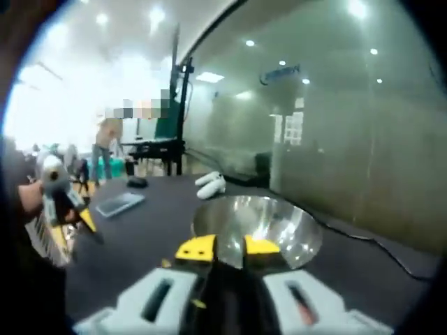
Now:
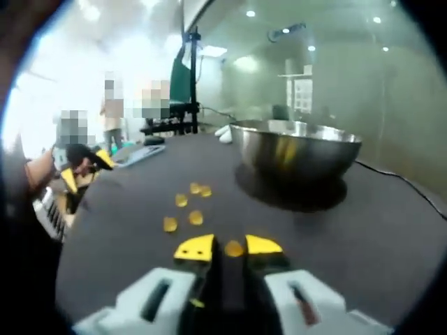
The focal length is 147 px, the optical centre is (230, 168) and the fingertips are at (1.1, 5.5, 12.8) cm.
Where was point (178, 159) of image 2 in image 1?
[161, 208]
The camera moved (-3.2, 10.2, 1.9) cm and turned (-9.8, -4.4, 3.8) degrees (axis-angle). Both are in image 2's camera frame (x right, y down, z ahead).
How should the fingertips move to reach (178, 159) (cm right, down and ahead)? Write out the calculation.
Match in image 1: (161, 208)
Lens distortion: too large to triangulate
Estimated depth ≈ 33.9 cm
Right of the camera ≈ -12.5 cm
Down from the camera ≈ -2.3 cm
Offset = (right, down, depth) − fingertips = (-12.5, -2.3, 33.9) − (1.1, 5.5, 12.8) = (-13.6, -7.8, 21.1) cm
Between the fingers? no
